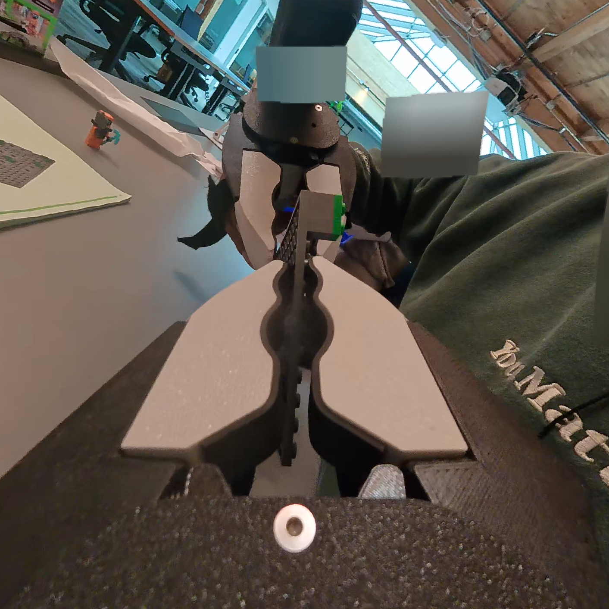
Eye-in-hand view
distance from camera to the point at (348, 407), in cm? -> about 7.3 cm
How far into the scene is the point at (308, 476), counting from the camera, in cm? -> about 27.7 cm
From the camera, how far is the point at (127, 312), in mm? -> about 264 mm
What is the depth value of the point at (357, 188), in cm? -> about 39.6 cm
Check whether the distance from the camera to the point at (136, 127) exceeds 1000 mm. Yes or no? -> no
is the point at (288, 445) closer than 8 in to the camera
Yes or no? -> yes
